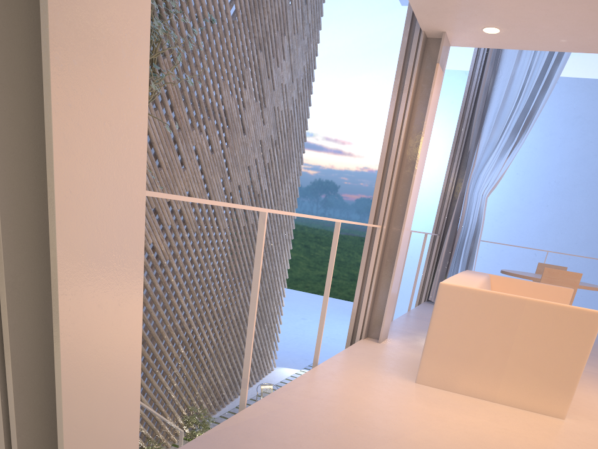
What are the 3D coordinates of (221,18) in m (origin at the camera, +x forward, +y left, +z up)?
(4.28, 0.53, 1.29)

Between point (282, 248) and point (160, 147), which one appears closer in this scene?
point (160, 147)

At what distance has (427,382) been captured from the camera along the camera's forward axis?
1.73 metres

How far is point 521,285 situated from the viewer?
253 centimetres

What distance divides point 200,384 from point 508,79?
123 inches

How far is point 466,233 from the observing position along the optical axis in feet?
13.1

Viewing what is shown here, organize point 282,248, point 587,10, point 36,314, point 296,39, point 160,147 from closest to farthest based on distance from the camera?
point 36,314 < point 587,10 < point 160,147 < point 296,39 < point 282,248

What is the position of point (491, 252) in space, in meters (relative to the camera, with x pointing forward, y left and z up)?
(9.80, -3.47, -0.50)

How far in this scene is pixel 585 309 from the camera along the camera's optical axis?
158cm

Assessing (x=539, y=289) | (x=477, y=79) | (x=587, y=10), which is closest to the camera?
(x=587, y=10)

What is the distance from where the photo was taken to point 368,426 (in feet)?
4.15

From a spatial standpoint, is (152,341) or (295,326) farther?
(295,326)

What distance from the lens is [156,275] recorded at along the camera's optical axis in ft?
11.8

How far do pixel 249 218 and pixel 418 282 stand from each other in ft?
19.7

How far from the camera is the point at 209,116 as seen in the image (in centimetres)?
409

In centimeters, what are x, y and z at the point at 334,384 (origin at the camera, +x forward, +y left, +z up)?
(159, -12, -48)

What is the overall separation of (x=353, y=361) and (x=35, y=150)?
1471 mm

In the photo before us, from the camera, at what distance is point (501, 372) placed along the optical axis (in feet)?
5.40

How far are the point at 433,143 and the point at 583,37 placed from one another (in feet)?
27.4

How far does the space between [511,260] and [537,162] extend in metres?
1.57

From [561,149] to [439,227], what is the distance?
6465 millimetres

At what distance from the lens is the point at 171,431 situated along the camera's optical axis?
12.9 feet
